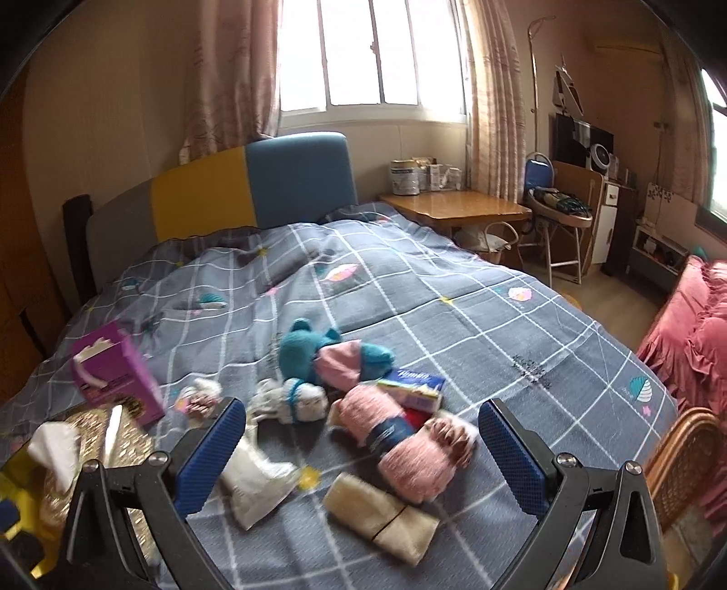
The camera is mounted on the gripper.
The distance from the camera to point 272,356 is 40.4 cm.
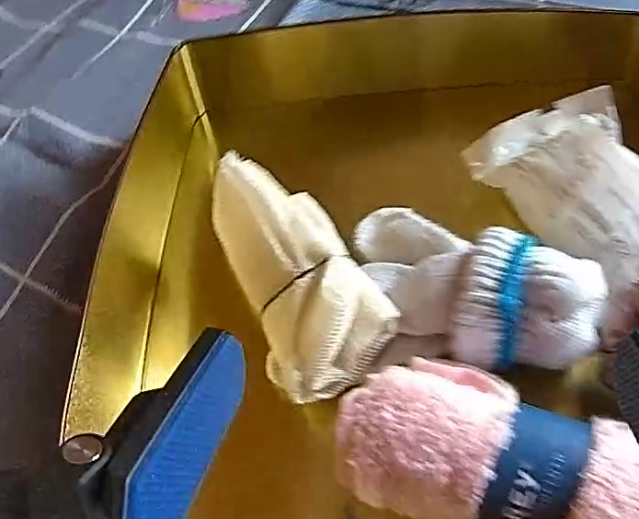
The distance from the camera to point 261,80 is 31.2 cm.
